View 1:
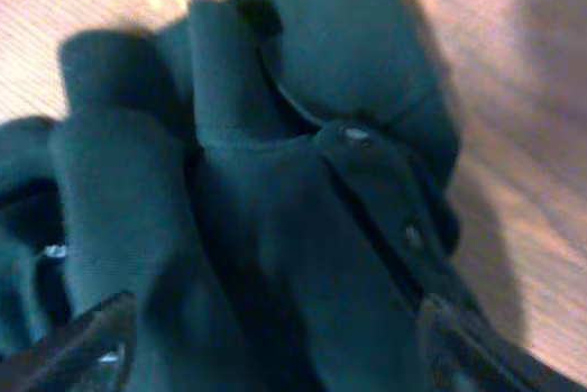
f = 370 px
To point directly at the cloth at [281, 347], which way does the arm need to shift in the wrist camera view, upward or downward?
down

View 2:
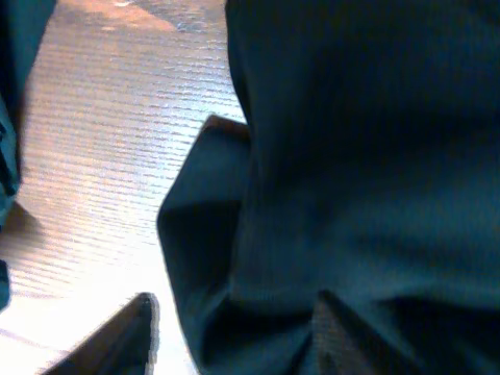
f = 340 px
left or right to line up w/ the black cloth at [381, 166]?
right

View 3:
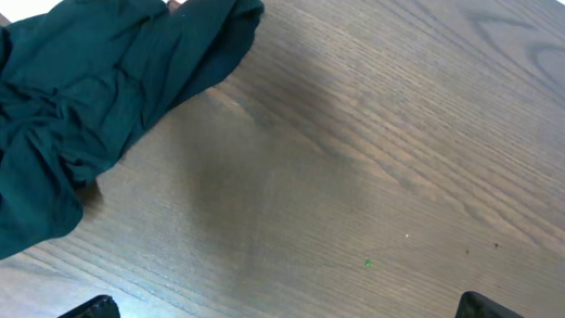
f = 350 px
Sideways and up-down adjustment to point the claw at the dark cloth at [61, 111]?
155 millimetres left / 11 millimetres up

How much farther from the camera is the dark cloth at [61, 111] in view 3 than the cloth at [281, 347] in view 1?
139 millimetres

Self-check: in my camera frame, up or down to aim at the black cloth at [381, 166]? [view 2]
up

